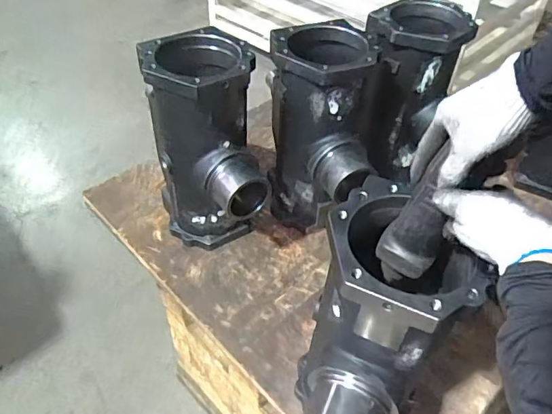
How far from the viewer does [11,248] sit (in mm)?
1614

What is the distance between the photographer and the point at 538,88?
379 millimetres

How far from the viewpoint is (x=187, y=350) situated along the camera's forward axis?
1136mm

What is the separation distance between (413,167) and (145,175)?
2.676ft

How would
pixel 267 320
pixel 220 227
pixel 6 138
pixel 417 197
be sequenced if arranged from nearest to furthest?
pixel 417 197 → pixel 267 320 → pixel 220 227 → pixel 6 138

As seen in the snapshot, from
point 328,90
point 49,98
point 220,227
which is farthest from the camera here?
point 49,98

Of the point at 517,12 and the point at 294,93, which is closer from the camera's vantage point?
the point at 294,93

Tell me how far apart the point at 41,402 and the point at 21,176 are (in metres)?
1.08

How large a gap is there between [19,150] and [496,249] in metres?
2.22

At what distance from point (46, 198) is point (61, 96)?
0.81 meters

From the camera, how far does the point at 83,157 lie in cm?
207.4

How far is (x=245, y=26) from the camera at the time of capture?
2.72 meters

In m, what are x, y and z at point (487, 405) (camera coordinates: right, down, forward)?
(0.370, 0.347, 0.821)

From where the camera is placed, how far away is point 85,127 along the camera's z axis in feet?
7.80

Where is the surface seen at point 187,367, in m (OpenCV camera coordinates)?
(-0.227, 0.413, 1.210)

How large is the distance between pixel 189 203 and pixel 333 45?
42.1 cm

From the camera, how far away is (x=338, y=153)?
88.9 centimetres

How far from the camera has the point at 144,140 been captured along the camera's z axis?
2.12 m

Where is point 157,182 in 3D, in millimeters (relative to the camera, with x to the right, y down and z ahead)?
(-295, -60, 1170)

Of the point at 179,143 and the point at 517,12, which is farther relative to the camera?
the point at 517,12

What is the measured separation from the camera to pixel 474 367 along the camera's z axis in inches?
34.11

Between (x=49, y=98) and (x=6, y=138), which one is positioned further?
(x=49, y=98)

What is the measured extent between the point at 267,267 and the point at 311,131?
30.4 cm
